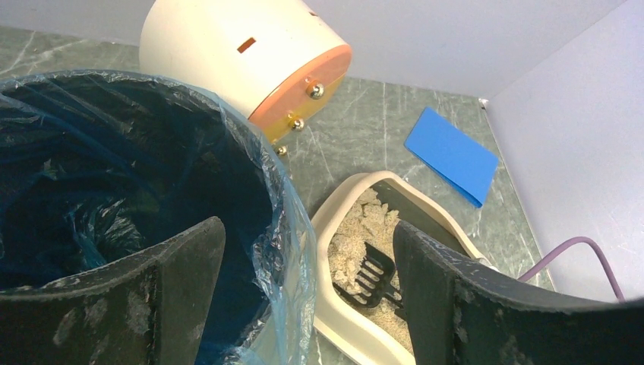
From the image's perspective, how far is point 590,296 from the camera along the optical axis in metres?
0.731

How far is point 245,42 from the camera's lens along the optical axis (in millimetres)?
346

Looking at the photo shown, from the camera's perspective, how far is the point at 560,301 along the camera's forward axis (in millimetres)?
61

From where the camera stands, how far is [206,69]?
0.351 metres

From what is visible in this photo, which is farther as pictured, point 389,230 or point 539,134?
point 539,134

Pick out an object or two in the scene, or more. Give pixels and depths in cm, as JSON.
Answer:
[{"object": "box", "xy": [452, 156], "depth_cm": 77.0}, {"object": "scoop", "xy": [372, 274], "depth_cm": 55.3}, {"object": "bin", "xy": [281, 198], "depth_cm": 25.4}]

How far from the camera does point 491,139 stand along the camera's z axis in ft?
2.880

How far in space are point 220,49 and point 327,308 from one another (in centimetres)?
34.0

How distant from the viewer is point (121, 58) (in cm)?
54.5

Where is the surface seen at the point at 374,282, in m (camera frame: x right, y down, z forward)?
(0.088, 0.163, 0.547)

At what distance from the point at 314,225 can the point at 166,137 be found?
27.4 cm

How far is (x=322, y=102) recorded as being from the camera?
0.508 metres

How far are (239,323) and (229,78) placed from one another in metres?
0.243

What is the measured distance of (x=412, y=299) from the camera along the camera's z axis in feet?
0.385

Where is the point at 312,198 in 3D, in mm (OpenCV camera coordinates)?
(-15, 25, 588)

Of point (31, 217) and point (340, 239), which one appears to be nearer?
point (31, 217)

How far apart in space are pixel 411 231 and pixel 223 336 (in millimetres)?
169

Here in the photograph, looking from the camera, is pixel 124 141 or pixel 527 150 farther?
pixel 527 150
